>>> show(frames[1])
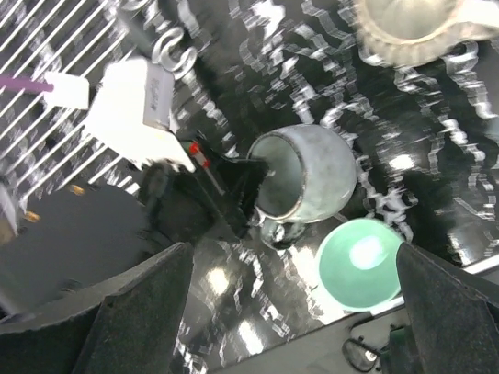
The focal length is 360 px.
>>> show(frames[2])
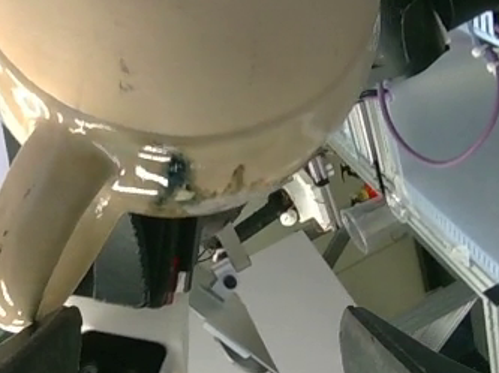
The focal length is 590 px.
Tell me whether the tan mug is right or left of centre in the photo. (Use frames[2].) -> left
